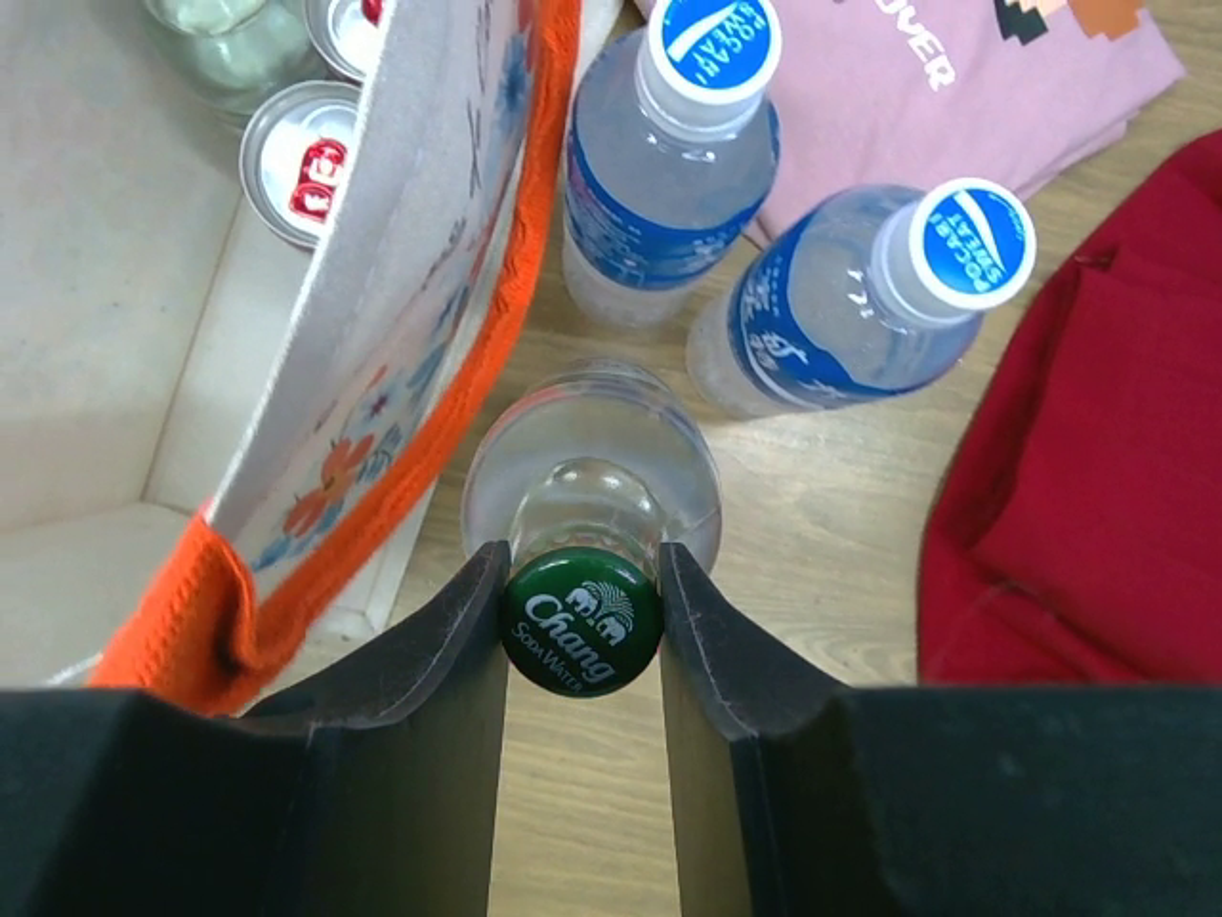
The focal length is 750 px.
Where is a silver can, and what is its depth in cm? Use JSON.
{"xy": [294, 157], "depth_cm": 22.9}
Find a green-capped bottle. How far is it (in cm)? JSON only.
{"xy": [596, 472], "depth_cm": 15.0}
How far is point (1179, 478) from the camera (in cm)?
35.3
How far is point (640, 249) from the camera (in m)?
0.227
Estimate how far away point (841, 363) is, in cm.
20.9
